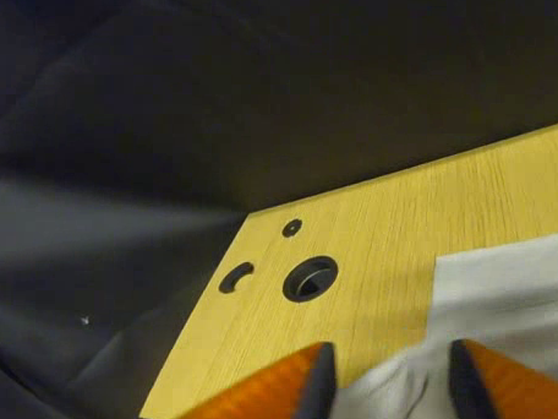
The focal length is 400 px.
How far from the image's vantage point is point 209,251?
20.58 inches

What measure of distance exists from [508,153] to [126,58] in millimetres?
343

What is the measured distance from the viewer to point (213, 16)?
24.6 cm

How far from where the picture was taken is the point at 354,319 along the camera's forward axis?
26.2 cm

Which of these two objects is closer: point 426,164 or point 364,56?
point 364,56

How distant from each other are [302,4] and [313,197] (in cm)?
25.0

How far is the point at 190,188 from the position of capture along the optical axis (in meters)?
0.433

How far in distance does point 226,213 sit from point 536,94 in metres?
0.362

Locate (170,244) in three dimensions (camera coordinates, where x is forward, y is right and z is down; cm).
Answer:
(50.3, -14.4, 5.3)

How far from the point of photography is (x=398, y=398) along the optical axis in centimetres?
17.8

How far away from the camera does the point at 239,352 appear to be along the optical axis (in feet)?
0.983

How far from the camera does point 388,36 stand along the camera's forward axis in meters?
0.236

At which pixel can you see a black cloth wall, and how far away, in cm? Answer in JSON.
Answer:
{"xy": [339, 27], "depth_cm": 23.8}

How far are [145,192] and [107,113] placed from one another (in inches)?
5.19

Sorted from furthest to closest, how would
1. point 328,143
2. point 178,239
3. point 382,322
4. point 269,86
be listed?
point 178,239
point 328,143
point 269,86
point 382,322

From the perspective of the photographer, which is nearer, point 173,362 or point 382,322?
point 382,322

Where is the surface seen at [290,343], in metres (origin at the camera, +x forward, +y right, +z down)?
(0.277, 0.004, 0.113)

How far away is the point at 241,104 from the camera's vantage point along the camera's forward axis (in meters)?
0.316
